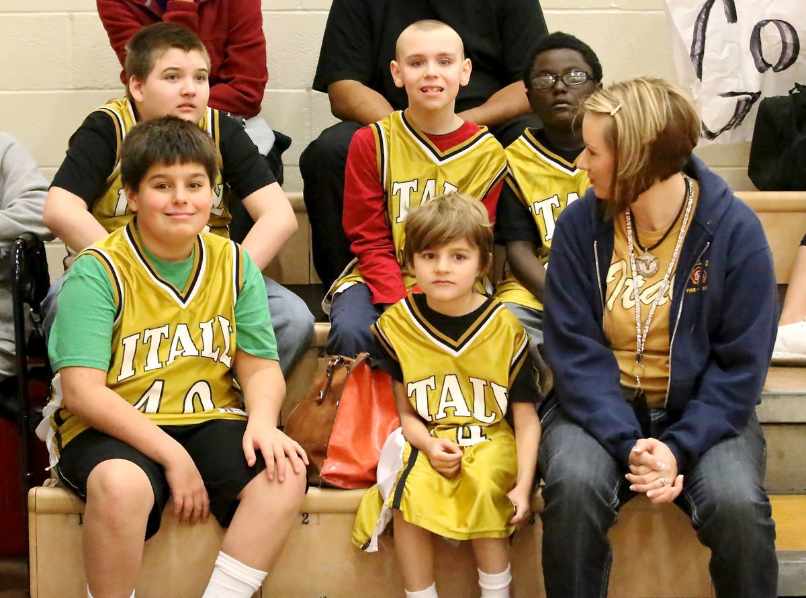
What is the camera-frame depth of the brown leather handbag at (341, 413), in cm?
640.7
